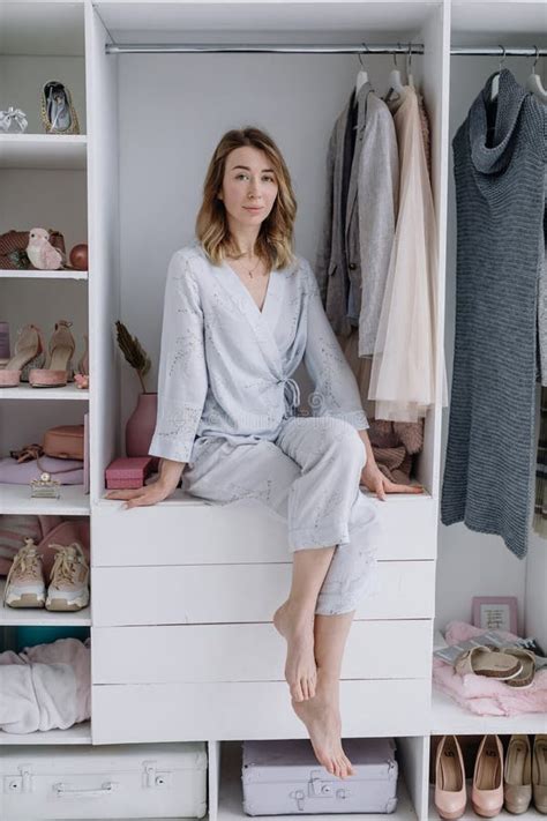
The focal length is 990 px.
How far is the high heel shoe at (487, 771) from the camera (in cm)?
249.8
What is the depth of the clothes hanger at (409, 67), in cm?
247.7
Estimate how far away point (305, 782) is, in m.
2.439
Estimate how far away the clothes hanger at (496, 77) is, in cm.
238.1
